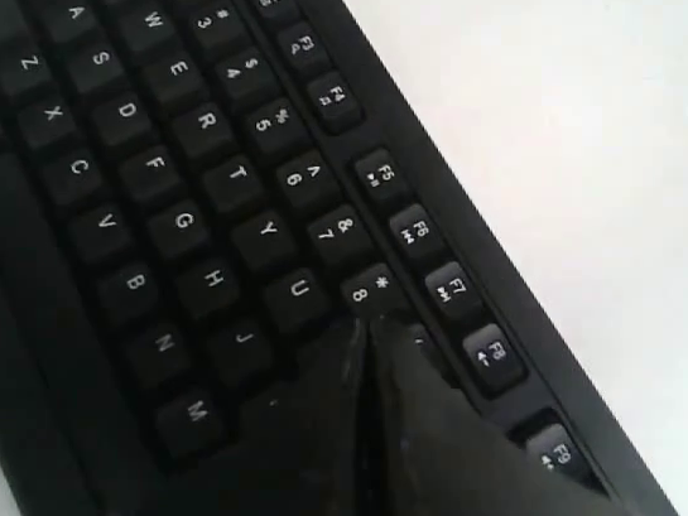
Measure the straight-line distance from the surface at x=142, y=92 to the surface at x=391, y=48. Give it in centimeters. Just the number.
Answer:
8.1
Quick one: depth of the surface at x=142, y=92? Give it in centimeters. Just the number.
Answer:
18.6
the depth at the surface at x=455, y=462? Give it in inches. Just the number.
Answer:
2.7
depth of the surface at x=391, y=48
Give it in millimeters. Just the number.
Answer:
205
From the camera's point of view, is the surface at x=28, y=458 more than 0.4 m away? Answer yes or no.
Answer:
no
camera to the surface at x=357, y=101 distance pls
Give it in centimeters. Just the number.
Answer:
18.4
